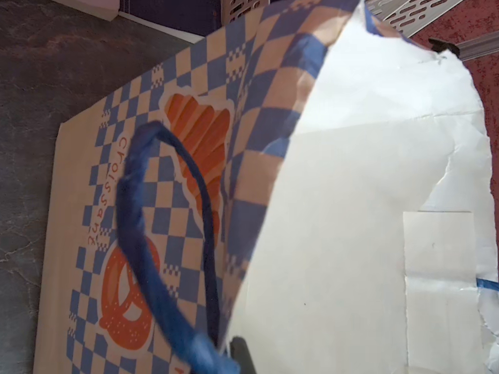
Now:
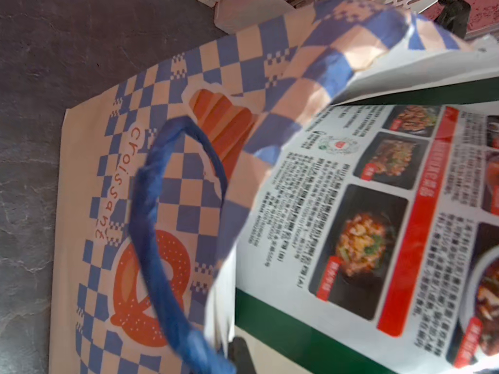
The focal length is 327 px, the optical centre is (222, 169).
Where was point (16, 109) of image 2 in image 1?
[41, 172]
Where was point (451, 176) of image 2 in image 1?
moved
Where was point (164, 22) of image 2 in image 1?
hidden
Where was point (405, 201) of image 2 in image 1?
moved
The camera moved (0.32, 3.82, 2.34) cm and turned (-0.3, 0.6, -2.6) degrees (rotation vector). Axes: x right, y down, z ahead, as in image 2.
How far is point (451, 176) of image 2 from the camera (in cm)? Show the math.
In image 1: it moved, so can't triangulate
Estimated depth ≈ 12.1 cm
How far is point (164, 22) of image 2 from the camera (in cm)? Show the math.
In image 1: hidden, so can't triangulate
Estimated depth ≈ 35.2 cm
